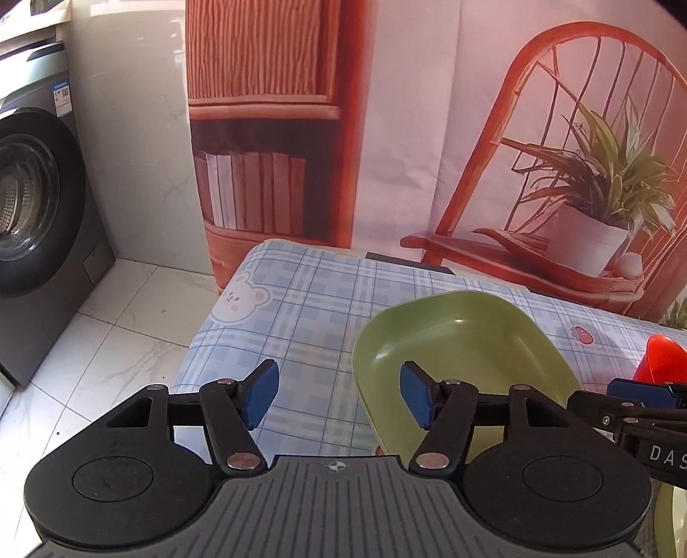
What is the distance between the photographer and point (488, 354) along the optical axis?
0.657 ft

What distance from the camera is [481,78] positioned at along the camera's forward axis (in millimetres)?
229

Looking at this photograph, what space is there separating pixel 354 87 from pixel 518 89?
16.0 cm

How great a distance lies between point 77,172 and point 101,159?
10.0 cm

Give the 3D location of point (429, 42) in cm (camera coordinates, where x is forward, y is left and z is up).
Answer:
(21.5, -8.2, 21.9)

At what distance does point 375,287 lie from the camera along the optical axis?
0.258 m

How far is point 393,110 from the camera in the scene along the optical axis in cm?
26.8

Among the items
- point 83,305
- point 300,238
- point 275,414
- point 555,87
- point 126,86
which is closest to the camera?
point 275,414

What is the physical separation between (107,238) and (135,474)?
114.1cm

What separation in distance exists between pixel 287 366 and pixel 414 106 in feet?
0.827

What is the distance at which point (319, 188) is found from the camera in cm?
33.2

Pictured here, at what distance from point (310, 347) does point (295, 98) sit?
0.754 feet

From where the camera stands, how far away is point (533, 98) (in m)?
0.227

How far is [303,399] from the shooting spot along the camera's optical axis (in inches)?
7.02

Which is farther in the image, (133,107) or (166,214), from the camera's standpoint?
(166,214)

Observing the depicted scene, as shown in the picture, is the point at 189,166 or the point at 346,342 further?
the point at 189,166

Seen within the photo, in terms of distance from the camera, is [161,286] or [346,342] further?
[161,286]

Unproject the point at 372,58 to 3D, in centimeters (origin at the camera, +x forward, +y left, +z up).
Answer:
(23.5, -3.1, 20.8)

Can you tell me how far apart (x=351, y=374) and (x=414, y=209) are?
218mm

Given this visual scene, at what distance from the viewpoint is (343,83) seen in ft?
0.835

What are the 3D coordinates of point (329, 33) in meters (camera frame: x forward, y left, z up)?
(0.221, 0.007, 0.229)

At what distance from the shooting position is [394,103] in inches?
10.35

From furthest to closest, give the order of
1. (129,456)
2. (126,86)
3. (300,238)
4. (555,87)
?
(126,86) > (300,238) > (555,87) > (129,456)
